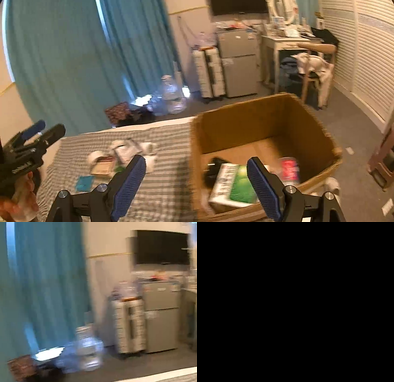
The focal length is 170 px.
Determine whether pixel column 48, row 359 is located at a distance greater than 8 feet from the camera.
no
Determine the distance from pixel column 48, row 359 to pixel column 110, row 297. (Unit: feet)
3.6 feet
i need the depth for pixel column 174, row 257
(Unit: feet)
6.1 feet
Tell me how far into the scene pixel column 114, row 357 sits, measured from the camera. (Unit: feet)
5.9 feet
Is it pixel column 150, row 373 or pixel column 171, row 316 that's closer to the camera?
pixel column 150, row 373
What depth does the camera see pixel column 110, row 297 at, in feet?
6.7 feet
Depth of pixel column 11, row 370 from the viewer, in feet?
4.7 feet
What's the distance between pixel column 11, row 370 and pixel column 114, row 357, in feet?
3.9 feet
